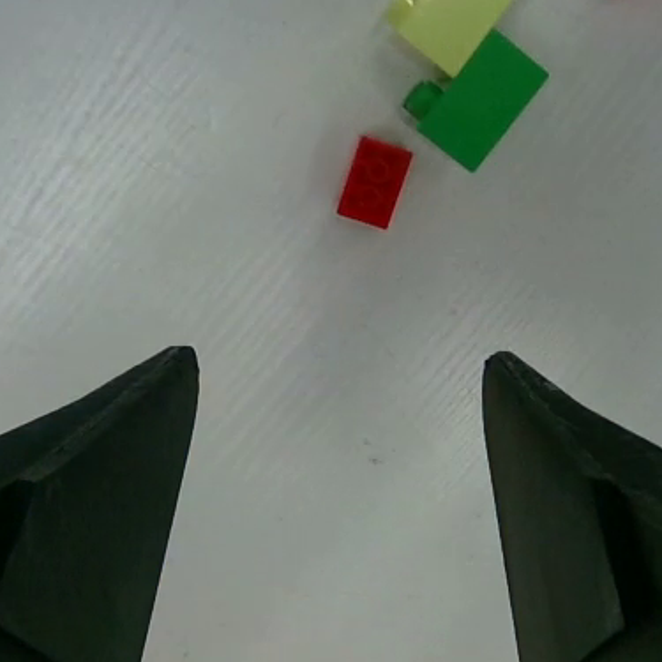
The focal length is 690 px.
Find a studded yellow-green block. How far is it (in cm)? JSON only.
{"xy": [443, 15], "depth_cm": 16.9}
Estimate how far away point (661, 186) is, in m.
0.215
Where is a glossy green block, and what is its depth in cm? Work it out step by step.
Position in the image: (463, 115)
Opposite edges: (435, 141), (512, 43)
Size in pixels = sqrt((512 - 435)**2 + (141 - 43)**2) = 125 px
True size ~ 3.1 cm
Depth = focal length * true size / size in pixels = 690 * 3.1 / 125 = 17.1 cm
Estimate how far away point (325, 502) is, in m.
0.240
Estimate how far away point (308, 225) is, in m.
0.213
